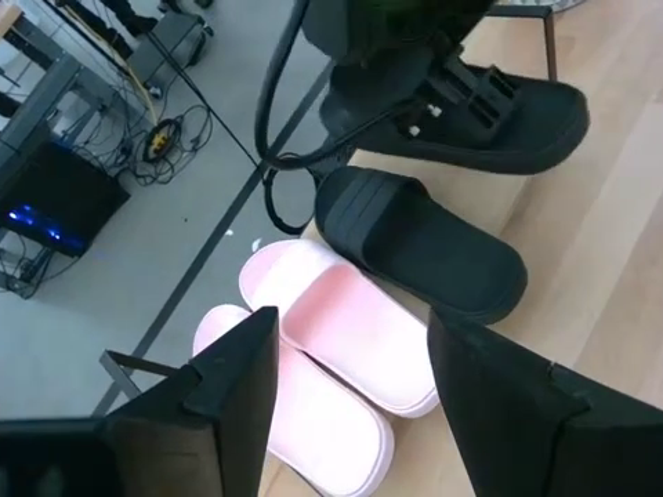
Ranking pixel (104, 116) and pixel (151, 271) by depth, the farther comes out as pixel (104, 116).
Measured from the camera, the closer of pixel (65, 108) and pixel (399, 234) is pixel (399, 234).
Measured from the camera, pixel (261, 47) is 2.44 m away.
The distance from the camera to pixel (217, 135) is 2.27 m.
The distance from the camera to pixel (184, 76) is 2.61 m.
